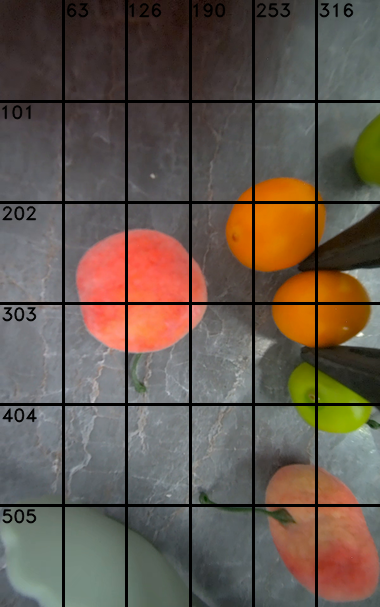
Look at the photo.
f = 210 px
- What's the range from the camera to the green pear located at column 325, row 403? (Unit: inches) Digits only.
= 3.4
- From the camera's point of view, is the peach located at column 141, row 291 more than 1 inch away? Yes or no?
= yes
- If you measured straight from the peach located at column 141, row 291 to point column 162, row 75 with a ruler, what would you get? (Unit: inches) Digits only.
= 3.8
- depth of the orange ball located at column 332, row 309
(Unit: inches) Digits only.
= 3.0
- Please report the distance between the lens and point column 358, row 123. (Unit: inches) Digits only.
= 3.9
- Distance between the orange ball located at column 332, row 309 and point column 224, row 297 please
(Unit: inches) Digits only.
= 1.6
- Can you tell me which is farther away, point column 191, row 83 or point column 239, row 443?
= point column 239, row 443
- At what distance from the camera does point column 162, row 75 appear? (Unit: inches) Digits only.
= 3.4
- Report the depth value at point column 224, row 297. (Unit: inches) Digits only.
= 4.0
